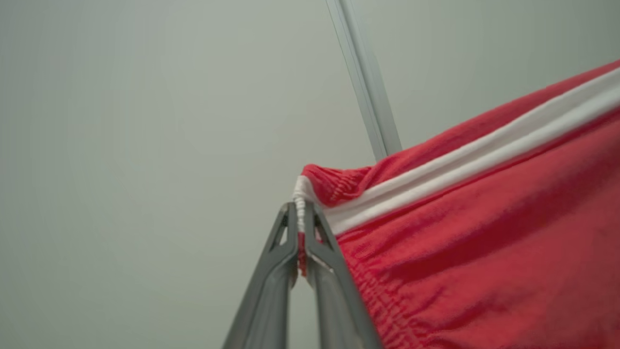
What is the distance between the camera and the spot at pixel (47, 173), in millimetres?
307
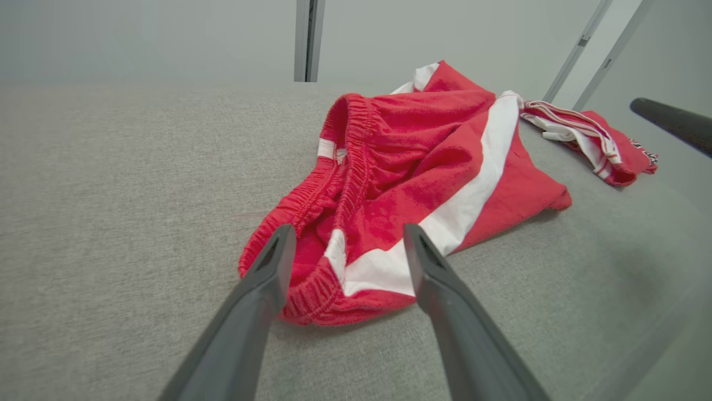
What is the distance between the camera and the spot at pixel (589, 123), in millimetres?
371
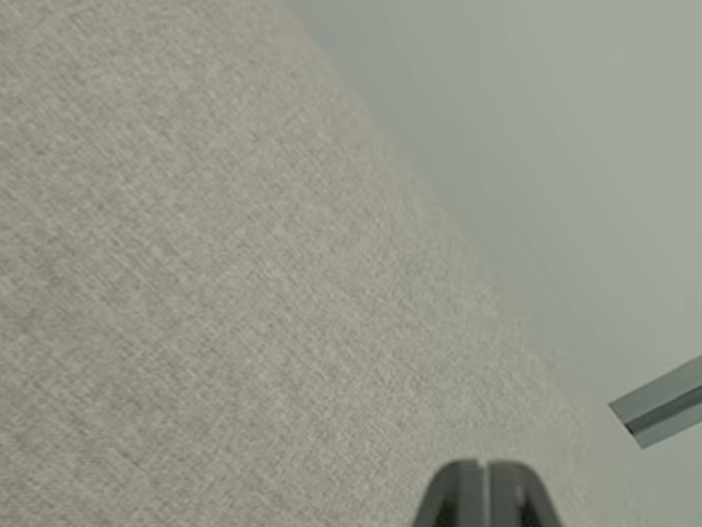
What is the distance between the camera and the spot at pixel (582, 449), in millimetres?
359
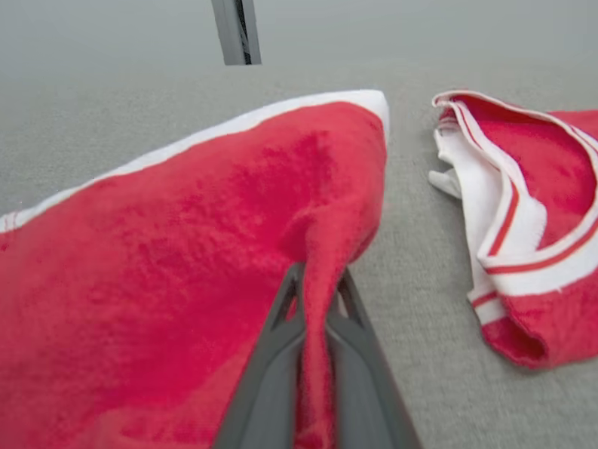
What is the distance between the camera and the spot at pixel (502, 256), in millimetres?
145
